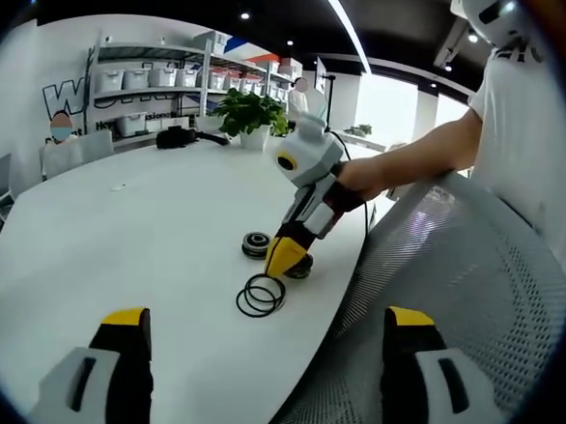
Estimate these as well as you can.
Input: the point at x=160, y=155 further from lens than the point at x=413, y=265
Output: Yes.
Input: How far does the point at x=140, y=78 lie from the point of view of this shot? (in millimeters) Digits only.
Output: 1429
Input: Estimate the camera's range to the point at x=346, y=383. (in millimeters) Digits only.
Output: 129
